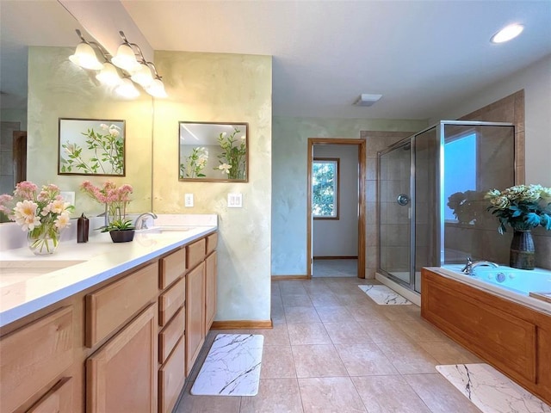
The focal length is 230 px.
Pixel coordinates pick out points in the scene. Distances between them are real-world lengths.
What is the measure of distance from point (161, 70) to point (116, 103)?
59 cm

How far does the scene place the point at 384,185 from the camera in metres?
3.34

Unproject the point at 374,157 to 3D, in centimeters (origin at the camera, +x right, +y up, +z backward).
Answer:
(147, 72, -340)

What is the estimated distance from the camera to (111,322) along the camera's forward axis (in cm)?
62

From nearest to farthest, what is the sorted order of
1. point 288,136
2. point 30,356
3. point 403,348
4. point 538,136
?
point 30,356 < point 403,348 < point 538,136 < point 288,136

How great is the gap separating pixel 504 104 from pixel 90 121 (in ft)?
11.8

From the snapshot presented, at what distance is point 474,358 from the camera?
61.9 inches

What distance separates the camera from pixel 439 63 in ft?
6.77

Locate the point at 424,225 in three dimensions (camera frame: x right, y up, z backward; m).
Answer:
(1.73, -0.23, -2.67)

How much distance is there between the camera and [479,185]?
242cm

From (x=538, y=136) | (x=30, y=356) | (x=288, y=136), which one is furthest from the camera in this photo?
(x=288, y=136)

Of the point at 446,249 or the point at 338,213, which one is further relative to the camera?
the point at 338,213

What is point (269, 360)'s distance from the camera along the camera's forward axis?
1.55m

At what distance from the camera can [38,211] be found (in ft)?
2.82

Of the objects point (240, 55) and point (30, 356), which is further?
point (240, 55)

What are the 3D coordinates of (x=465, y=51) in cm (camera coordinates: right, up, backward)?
(157, 129, -190)

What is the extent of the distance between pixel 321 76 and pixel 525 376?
263 cm

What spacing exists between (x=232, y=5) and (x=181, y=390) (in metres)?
2.25

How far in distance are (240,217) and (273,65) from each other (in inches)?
55.8

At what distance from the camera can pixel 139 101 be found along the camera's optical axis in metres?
1.78

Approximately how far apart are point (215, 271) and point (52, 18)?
1.73 meters

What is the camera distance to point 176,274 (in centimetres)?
109

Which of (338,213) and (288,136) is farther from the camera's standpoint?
(338,213)
